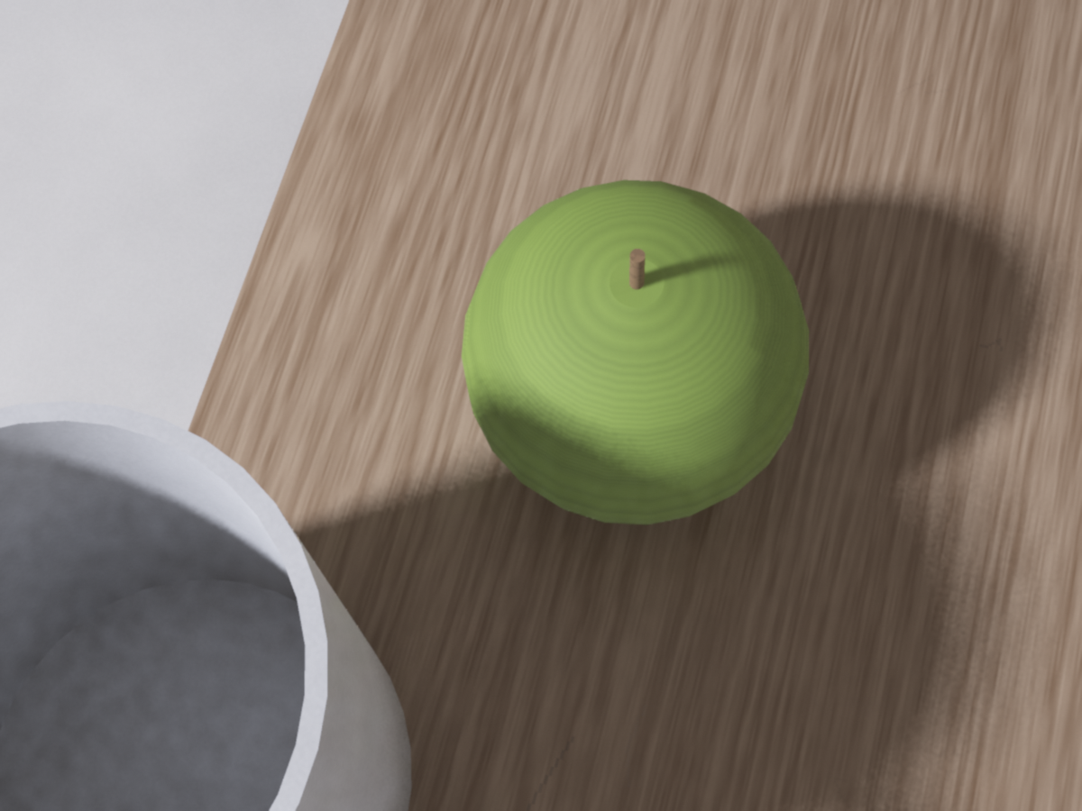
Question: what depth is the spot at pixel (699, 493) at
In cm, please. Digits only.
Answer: 27.0

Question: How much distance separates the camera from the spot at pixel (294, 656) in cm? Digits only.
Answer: 29.4

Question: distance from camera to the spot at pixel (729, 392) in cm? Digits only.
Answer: 26.0

